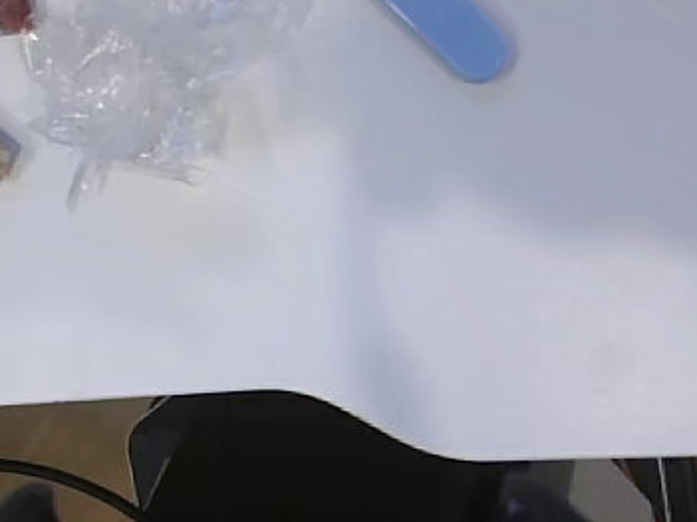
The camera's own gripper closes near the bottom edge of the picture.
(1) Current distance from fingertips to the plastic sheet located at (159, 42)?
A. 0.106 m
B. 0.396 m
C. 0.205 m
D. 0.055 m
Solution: C. 0.205 m
